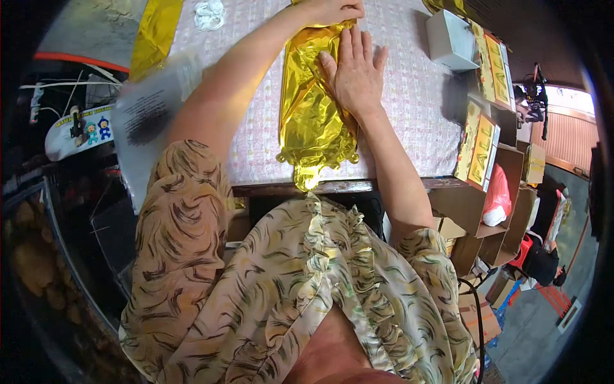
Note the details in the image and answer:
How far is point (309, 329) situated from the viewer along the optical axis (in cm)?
14.6

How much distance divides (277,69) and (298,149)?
0.151 meters

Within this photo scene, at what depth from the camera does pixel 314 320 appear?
0.153m

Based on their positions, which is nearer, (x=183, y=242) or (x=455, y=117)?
(x=183, y=242)

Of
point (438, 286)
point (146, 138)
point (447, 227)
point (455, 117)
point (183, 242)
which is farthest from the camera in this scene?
point (447, 227)

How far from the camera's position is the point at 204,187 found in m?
0.165

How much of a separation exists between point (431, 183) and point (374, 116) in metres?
0.204

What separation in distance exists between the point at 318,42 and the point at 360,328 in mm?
425

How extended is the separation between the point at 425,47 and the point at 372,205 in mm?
394

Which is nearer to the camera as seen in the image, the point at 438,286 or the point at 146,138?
the point at 438,286

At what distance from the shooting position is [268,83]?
30.0cm

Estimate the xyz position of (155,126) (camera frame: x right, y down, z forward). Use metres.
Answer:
(-0.275, -0.121, 0.277)

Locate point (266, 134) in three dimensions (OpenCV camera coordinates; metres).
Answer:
(-0.061, -0.096, 0.323)

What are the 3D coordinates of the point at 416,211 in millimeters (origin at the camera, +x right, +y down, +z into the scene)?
(180, 32, 274)

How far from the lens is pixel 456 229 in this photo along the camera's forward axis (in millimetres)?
876

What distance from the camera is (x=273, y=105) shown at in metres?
0.311

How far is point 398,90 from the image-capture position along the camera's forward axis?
31.0cm

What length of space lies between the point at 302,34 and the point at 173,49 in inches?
10.28

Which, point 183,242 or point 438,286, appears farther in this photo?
point 438,286

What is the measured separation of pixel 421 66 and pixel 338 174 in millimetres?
298

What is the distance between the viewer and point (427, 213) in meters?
0.277

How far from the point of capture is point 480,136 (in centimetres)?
32.0

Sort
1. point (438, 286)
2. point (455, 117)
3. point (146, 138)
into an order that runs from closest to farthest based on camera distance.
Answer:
point (438, 286) < point (146, 138) < point (455, 117)
